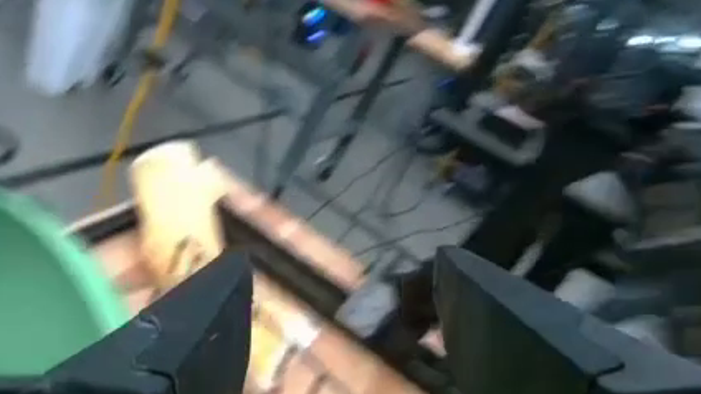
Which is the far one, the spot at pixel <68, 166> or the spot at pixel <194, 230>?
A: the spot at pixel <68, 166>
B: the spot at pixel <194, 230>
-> A
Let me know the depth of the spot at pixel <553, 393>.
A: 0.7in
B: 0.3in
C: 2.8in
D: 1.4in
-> C
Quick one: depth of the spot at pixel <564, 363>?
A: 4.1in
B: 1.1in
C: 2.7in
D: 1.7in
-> C
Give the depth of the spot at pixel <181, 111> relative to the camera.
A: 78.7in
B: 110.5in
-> B
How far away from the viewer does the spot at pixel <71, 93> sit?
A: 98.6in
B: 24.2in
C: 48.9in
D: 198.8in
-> A
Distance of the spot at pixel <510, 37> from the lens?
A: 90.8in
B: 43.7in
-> B
